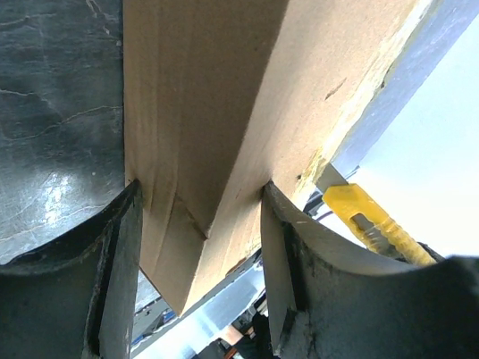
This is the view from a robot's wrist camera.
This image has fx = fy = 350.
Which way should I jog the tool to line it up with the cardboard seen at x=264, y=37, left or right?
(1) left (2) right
(2) right
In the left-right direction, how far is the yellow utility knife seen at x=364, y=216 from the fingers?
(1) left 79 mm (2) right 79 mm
(2) right 79 mm
